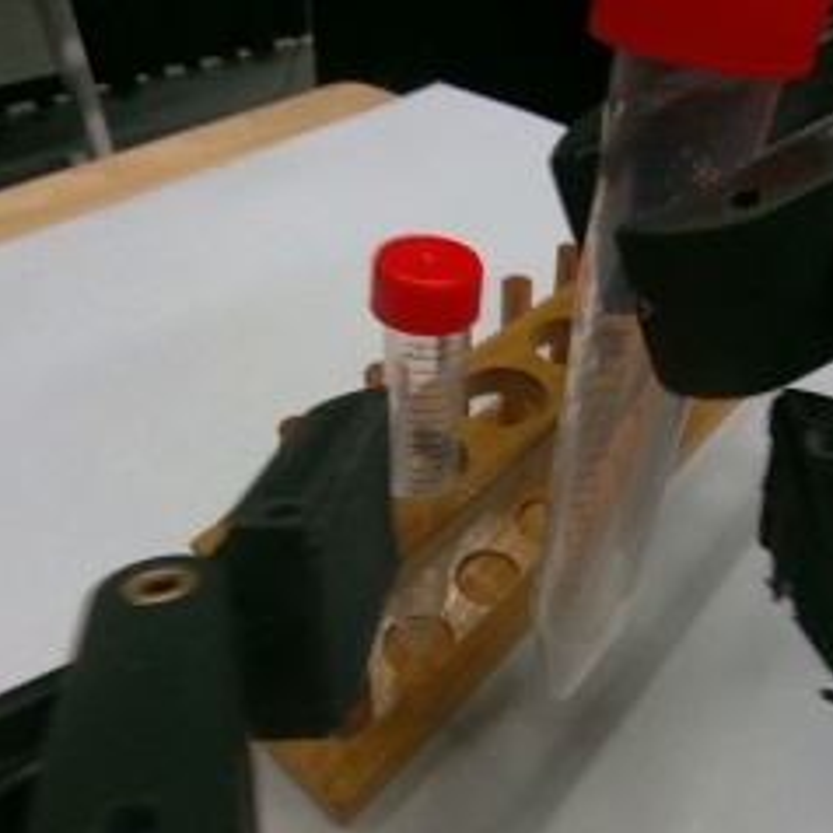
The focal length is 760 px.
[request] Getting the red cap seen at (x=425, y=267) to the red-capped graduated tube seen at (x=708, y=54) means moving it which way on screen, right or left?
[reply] Right
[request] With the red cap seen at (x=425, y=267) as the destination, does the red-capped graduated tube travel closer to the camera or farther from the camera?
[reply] Farther
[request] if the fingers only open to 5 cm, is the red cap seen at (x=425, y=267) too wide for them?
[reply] No
